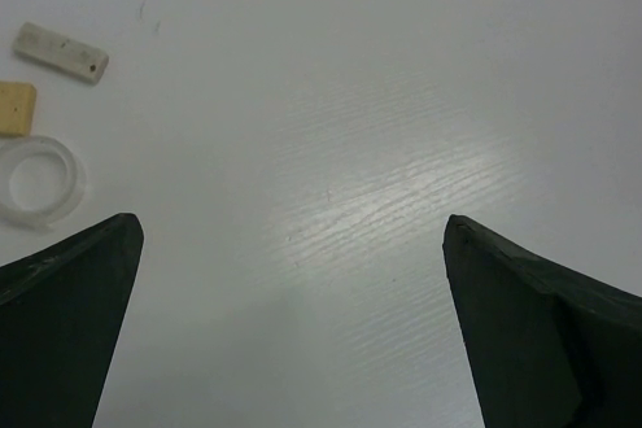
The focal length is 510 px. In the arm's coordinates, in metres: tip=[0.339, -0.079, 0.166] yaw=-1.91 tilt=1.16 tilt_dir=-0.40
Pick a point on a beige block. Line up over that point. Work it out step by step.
Beige block: at (11, 110)
Going straight down, the gripper lands at: (261, 270)
Offset right in the image ≈ -0.152 m
Offset up in the image ≈ 0.091 m
Image right, in the arm's axes = (cos(yaw), sin(yaw)) = (cos(-1.91), sin(-1.91)) = (-0.333, -0.943)
Image up, in the arm's axes = (-sin(yaw), cos(yaw)) = (0.943, -0.333)
Move = offset right × image right + offset up × image up = -0.152 × (-0.333, -0.943) + 0.091 × (0.943, -0.333) = (0.136, 0.113) m
New position = tip + move = (0.339, -0.079) + (0.136, 0.113) = (0.475, 0.034) m
Distance to move = √(0.136² + 0.113²) = 0.177 m
Lined up before moving (within 0.02 m)? 0.177 ≥ 0.02, so no
